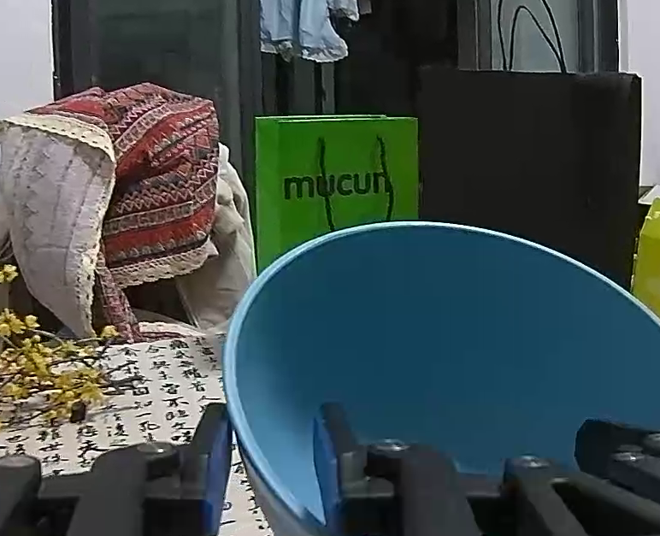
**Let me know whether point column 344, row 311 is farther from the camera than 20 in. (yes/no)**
no

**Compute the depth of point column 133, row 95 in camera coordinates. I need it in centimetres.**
approx. 124.4 cm

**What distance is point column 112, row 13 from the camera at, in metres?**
approx. 1.939 m

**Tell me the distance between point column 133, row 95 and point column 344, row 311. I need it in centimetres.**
approx. 115.8 cm

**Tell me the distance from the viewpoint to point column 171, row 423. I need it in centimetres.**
approx. 59.3 cm

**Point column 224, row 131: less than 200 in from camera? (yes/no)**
yes

